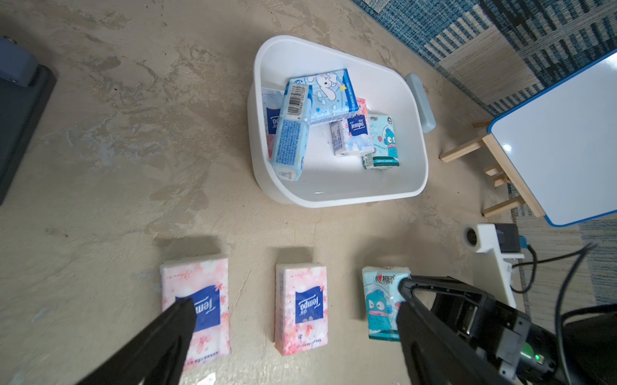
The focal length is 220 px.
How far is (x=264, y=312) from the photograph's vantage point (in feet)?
0.724

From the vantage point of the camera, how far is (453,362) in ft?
0.217

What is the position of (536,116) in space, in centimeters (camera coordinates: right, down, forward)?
(37.4, -10.3, 33.9)

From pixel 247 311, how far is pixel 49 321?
14.0 cm

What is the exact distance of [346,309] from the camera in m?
0.269

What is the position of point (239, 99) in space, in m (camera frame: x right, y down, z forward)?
(-0.067, -0.093, 0.247)

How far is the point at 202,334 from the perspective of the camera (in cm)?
16.5

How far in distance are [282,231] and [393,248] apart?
0.187 m

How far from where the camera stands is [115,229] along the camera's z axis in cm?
17.5

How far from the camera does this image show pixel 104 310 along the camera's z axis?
0.536 ft

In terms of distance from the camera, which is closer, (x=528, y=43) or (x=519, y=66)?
(x=528, y=43)

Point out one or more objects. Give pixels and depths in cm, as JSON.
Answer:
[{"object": "white storage box", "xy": [336, 186], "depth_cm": 28.8}, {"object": "pink packet", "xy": [272, 113], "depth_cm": 22.7}, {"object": "light blue barcode packet", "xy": [290, 133], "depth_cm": 18.2}, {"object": "Tempo packet", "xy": [354, 133], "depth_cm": 28.6}, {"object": "light blue rabbit packet", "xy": [328, 95], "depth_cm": 25.8}, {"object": "teal cartoon packet", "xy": [384, 143], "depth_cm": 31.0}]

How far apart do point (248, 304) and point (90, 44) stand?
0.262m

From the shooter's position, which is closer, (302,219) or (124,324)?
(124,324)

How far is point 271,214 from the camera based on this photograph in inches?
9.53

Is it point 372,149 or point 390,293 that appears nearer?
point 390,293

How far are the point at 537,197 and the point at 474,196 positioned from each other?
0.095m

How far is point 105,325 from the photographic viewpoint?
0.162 meters
